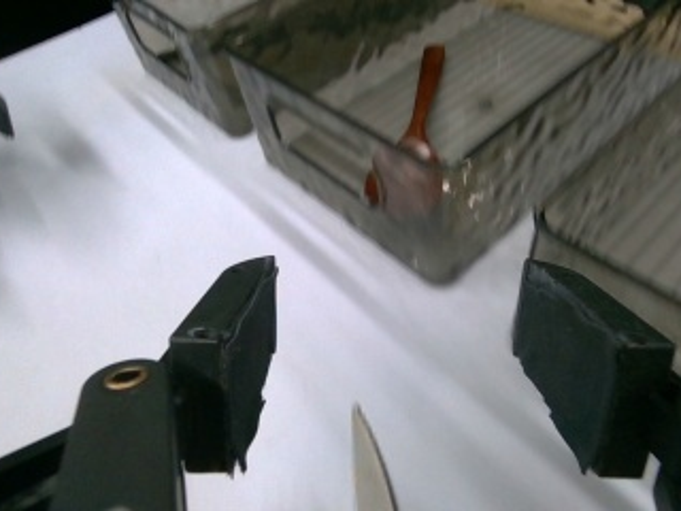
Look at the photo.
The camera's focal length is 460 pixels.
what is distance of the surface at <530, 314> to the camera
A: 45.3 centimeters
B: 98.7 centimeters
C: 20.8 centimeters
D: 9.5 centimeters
D
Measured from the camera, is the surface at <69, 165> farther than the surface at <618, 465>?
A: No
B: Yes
B
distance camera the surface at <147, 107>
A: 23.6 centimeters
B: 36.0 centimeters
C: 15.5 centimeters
B
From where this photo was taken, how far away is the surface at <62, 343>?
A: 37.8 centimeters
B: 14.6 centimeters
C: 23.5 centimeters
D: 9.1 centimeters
C
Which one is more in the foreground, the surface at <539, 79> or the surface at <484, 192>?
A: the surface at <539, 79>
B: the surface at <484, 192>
B
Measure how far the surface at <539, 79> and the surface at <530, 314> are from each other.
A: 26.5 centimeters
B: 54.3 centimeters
A
